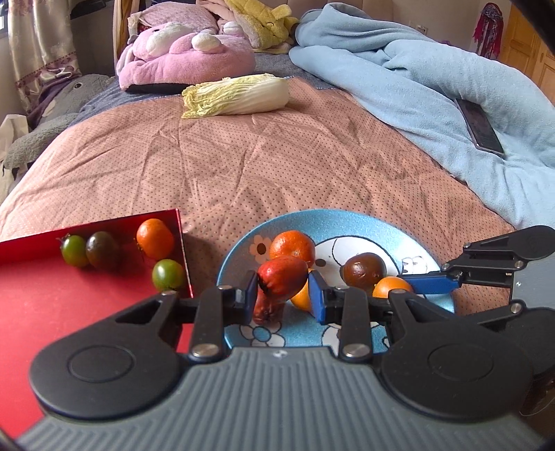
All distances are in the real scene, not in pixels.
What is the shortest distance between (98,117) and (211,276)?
0.461 meters

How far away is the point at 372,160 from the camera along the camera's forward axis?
14.92 inches

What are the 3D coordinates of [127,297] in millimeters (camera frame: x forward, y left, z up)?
(186, 134, -73)

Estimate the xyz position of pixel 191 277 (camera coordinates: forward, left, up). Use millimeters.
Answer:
(216, 81, -57)

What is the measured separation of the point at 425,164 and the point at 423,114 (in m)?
0.102

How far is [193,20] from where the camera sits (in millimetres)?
887

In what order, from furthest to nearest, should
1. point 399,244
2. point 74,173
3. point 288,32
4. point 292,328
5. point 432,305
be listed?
point 288,32
point 74,173
point 399,244
point 292,328
point 432,305

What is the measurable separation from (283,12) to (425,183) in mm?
1037

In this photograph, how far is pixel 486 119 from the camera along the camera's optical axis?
401 millimetres

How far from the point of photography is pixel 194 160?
34.4 centimetres

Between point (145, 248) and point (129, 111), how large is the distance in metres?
0.392

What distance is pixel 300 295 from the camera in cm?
19.6

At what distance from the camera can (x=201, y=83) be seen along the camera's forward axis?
0.499 meters

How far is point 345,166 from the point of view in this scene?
1.197 ft

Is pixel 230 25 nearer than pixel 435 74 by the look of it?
No

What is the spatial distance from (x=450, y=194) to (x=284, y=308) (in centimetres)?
30.6

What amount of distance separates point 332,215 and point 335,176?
0.294ft

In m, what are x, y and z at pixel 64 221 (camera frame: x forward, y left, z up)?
(0.235, 0.267, -0.009)

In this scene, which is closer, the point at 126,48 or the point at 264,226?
the point at 264,226

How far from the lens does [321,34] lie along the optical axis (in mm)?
736

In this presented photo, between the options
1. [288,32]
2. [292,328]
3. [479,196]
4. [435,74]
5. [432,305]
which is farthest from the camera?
[288,32]

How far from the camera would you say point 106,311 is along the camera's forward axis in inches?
6.76
